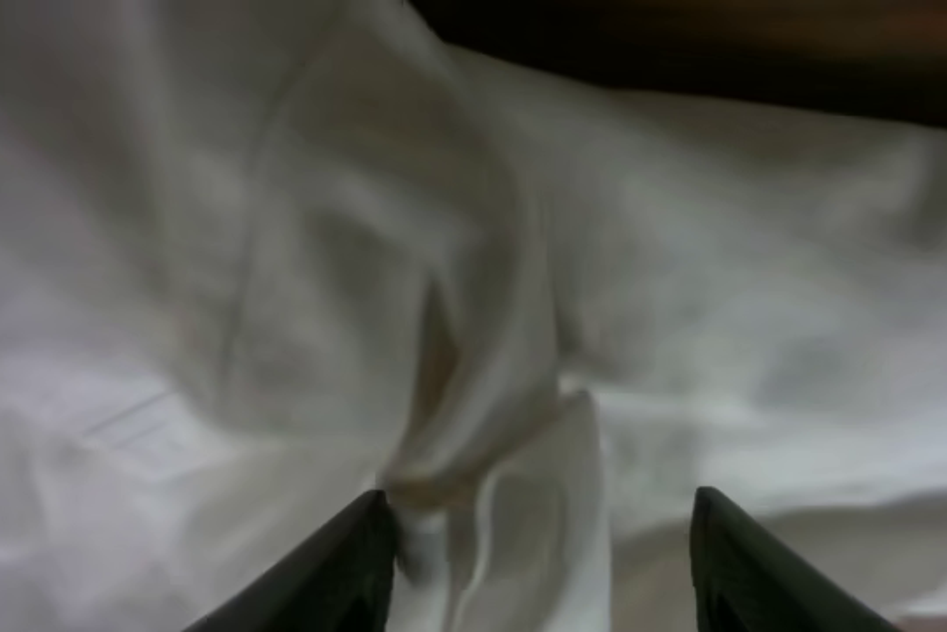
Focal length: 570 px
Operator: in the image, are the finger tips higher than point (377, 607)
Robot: yes
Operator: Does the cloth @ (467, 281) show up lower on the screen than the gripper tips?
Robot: no
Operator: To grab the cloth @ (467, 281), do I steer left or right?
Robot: left
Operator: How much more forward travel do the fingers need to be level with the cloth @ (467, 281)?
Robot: ~21 mm
